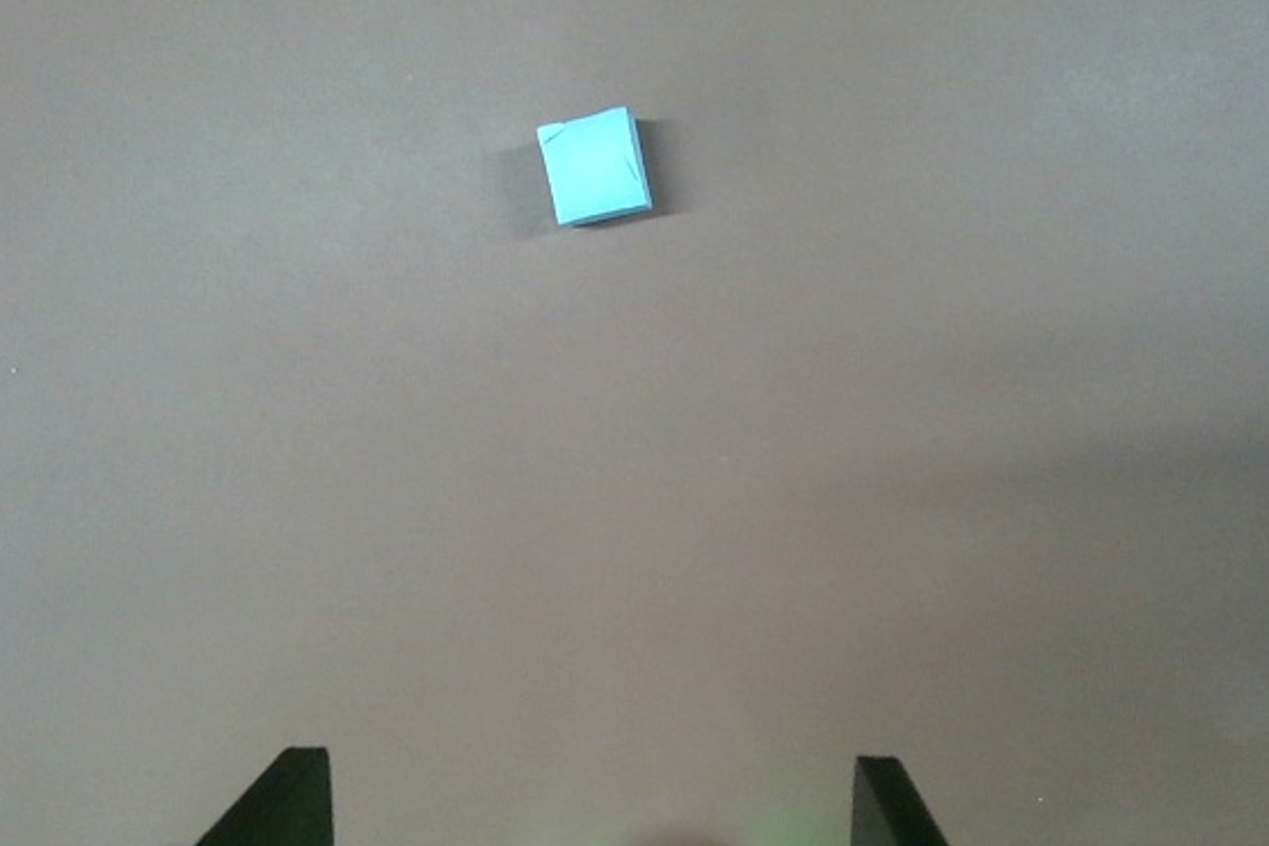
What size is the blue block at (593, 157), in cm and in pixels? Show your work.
Actual size ~ 6.3 cm
Endpoints: (584, 117), (607, 217)
Size in the image = sqrt((607 - 584)**2 + (217 - 117)**2) = 103 px
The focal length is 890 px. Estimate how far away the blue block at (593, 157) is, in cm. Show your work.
Depth = focal length * actual size / size in the image = 890 * 6.3 / 103 = 54.4 cm
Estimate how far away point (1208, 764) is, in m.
0.710
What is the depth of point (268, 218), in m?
0.643
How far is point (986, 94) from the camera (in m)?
0.595
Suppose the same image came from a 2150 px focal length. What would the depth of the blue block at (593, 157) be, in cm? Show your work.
Depth = focal length * actual size / size in the image = 2150 * 6.3 / 103 = 131.5 cm
